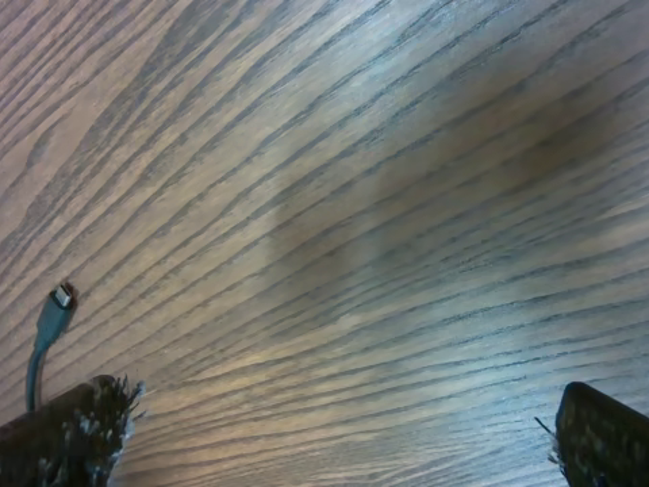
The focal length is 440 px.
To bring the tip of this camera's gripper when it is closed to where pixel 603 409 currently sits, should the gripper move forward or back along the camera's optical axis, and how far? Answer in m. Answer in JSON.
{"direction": "back", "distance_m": 0.017}

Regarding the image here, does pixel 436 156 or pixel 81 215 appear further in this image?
pixel 81 215

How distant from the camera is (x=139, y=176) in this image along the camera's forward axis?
17.2 centimetres

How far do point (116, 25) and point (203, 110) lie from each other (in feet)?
0.134

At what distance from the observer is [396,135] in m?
0.136

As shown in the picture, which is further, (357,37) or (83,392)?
(357,37)

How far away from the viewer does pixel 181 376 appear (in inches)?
8.09

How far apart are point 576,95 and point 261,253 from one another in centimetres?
11.5

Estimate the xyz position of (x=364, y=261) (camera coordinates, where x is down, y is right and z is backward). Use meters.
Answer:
(0.006, 0.014, -0.155)

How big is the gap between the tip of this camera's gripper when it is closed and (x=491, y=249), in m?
0.074

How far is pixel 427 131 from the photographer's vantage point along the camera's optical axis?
0.436ft

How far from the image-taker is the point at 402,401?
173 mm

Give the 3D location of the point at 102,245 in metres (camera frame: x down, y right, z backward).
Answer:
(0.001, -0.094, -0.191)

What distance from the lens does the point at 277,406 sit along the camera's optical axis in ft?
0.637

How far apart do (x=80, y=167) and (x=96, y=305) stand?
0.064 meters

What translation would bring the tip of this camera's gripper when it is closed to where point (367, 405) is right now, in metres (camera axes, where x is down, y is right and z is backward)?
(0.032, 0.013, -0.084)

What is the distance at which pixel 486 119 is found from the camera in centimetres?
12.6

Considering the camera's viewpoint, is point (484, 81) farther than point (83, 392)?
Yes

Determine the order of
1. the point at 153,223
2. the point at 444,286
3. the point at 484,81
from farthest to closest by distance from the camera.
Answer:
the point at 153,223
the point at 444,286
the point at 484,81

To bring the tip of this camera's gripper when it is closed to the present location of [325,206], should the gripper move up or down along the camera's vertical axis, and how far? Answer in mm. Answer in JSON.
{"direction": "up", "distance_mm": 47}

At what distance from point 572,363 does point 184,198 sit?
151 millimetres

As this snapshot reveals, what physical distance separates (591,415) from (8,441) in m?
0.099

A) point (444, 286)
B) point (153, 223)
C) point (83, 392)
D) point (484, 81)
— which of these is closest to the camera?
point (83, 392)

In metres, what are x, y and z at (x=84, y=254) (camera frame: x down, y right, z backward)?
(0.005, -0.104, -0.196)

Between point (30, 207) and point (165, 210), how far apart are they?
0.227 ft

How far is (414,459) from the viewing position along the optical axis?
0.596 ft

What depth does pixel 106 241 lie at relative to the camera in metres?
0.189
